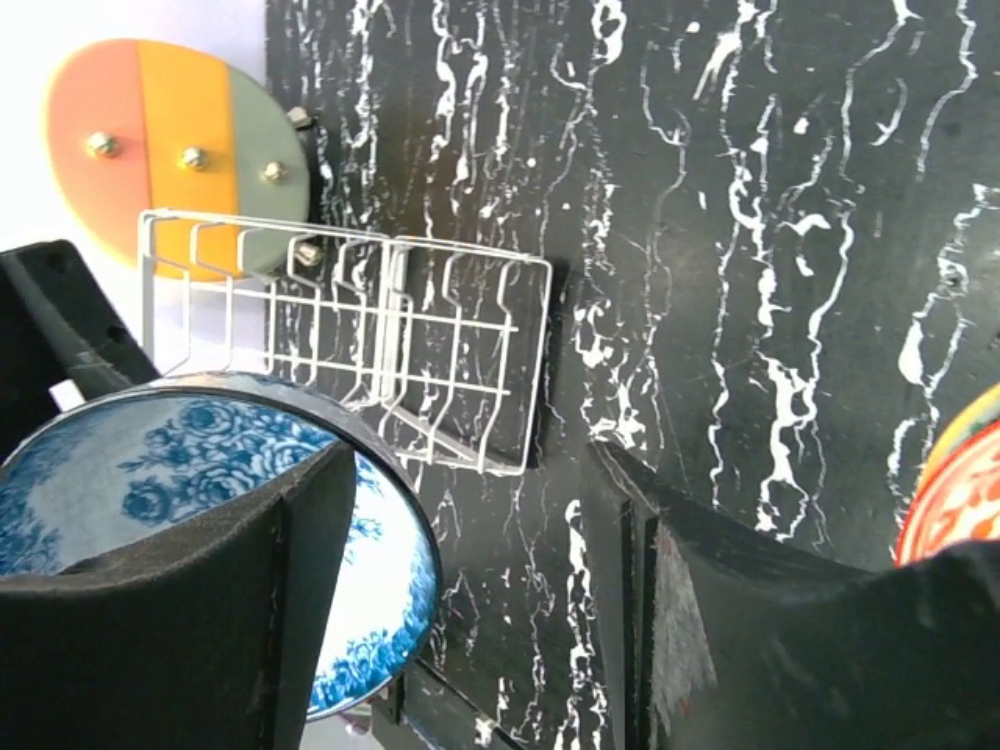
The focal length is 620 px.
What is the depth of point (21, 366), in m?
0.218
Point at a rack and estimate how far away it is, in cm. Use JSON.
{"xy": [422, 332], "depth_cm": 54.9}
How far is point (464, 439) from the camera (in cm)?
51.0
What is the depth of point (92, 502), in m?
0.177
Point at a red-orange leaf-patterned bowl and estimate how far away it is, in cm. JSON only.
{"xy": [957, 508], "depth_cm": 16.5}
